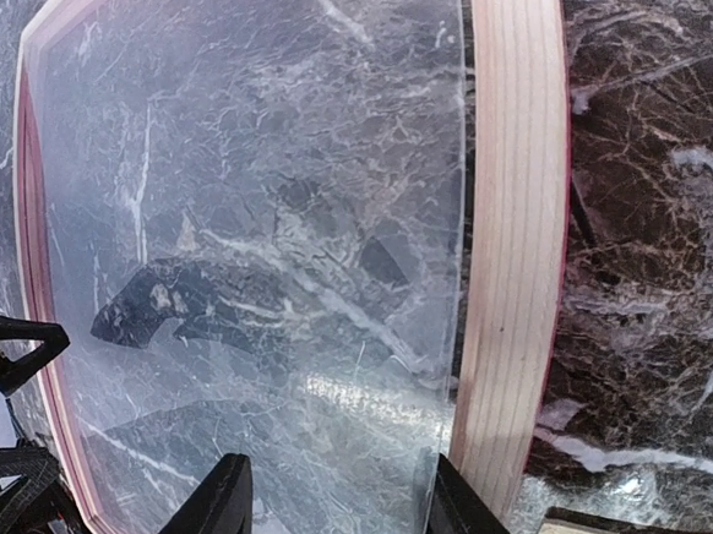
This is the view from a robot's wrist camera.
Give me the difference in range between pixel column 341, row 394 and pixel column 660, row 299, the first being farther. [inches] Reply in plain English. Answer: Close to 1.9 in.
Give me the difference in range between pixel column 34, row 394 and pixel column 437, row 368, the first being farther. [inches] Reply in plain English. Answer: Close to 9.6 in.
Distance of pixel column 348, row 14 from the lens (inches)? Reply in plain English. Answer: Around 4.0 in.
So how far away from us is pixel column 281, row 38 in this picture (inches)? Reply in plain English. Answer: Depth: 4.5 in.
